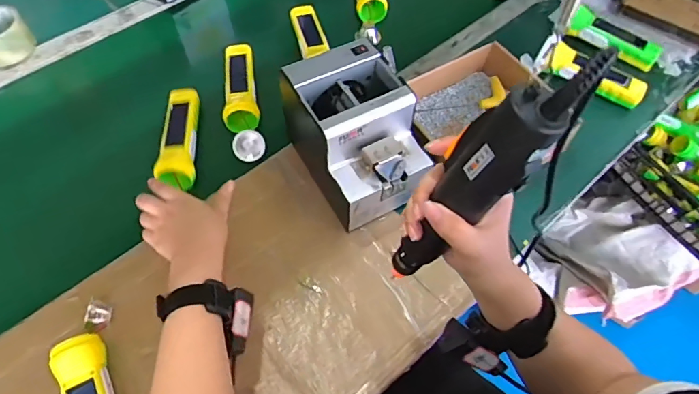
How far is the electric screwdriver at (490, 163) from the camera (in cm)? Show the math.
Edge pixels: (391, 260), (616, 49)
Real span across the line of sight ~ 22.2 cm
Apparent span = sqrt((616 - 391)**2 + (260 - 49)**2) = 308 px
Focal length ~ 470 px
Depth = focal length * real span / apparent span = 470 * 22.2 / 308 = 33.9 cm
